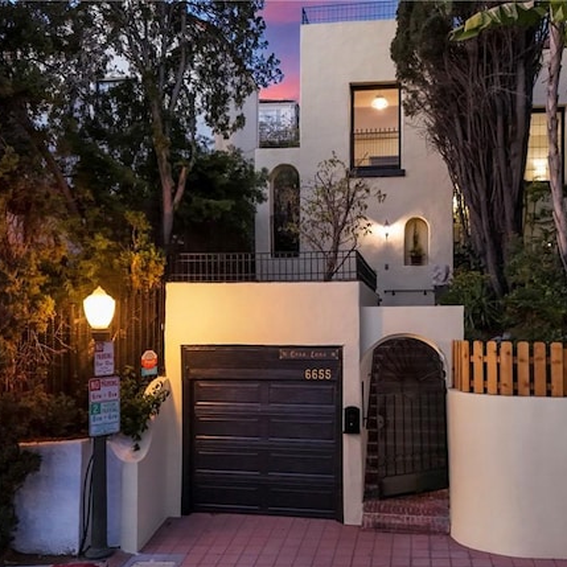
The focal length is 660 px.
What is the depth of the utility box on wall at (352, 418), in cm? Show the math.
Opposite edges: (351, 405), (351, 434)
Real size ≈ 39.0 cm
Size in pixels = 434 - 405 = 29 px
Distance = focal length * real size / size in pixels = 660 * 39.0 / 29 = 887.6 cm
